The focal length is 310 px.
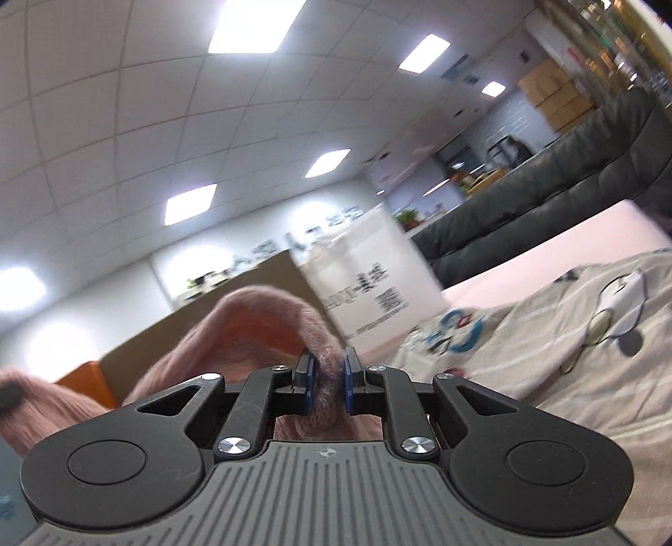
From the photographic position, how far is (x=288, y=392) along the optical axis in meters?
0.091

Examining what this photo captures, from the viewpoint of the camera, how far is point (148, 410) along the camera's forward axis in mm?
67

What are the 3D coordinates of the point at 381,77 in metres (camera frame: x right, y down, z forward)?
(0.608, -2.197, 2.854)

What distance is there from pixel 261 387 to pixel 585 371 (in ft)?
0.694

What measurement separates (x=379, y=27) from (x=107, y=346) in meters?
4.400

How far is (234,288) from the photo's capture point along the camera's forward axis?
517 millimetres

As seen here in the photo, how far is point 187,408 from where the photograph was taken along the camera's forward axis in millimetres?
67

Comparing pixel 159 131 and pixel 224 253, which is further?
pixel 224 253

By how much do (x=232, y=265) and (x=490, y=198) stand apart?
3.440m

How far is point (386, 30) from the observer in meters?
2.097

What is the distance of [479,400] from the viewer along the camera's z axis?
7.3cm

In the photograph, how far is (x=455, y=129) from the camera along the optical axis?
501.7 centimetres

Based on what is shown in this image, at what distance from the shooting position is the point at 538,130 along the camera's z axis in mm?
3728

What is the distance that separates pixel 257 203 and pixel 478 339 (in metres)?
4.366

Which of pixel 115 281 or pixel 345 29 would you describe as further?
pixel 115 281

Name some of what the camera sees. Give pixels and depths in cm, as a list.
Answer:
- white cardboard box (366, 286): 63.6 cm
- beige printed garment (559, 328): 20.5 cm
- dark sofa (546, 198): 106.5 cm

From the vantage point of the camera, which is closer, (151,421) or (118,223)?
(151,421)

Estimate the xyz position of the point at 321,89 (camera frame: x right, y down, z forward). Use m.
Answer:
(-0.039, -1.831, 2.616)
